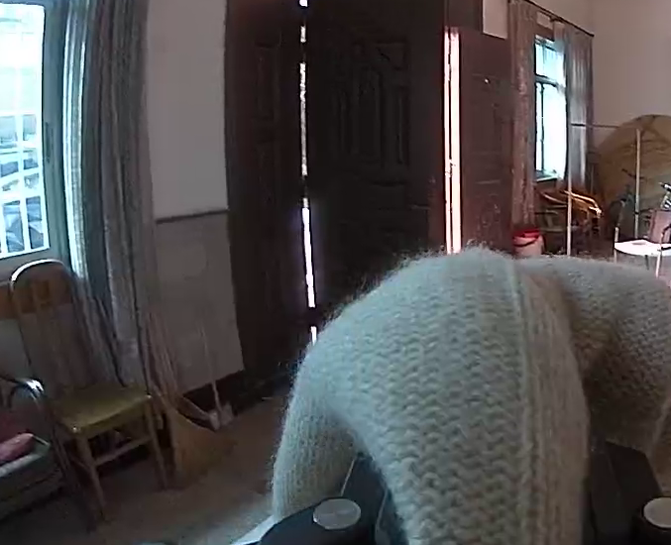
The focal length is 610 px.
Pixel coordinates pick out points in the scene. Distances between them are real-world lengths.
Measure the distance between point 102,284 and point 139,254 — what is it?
22.5 cm

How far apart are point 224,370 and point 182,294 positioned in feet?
1.69

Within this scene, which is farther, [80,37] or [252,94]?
[252,94]

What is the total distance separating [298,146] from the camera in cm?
357.0

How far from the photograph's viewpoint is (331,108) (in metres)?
3.47

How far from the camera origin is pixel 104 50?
2.46 metres

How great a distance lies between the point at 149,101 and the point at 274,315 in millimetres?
1437

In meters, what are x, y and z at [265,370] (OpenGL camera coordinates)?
(-0.427, -0.568, -3.563)

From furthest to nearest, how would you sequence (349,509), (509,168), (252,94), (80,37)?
(509,168) > (252,94) > (80,37) > (349,509)

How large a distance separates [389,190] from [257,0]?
1.32m

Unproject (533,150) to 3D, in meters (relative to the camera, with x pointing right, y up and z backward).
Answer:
(1.871, 1.174, -5.523)

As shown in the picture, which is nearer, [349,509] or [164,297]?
[349,509]

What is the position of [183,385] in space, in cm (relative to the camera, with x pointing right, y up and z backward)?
(-81.9, -59.1, -313.1)

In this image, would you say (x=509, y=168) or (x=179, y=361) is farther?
(x=509, y=168)

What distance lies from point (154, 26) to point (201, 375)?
69.67 inches

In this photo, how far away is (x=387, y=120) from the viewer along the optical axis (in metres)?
3.32

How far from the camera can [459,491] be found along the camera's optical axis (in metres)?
0.07

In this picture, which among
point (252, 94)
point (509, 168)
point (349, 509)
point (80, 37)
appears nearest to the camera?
point (349, 509)

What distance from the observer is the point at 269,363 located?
3588mm

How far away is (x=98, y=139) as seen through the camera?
8.322 feet

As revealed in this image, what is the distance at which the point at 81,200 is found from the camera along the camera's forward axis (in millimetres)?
2529

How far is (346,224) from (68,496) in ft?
7.16

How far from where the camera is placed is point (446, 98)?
3.15 meters
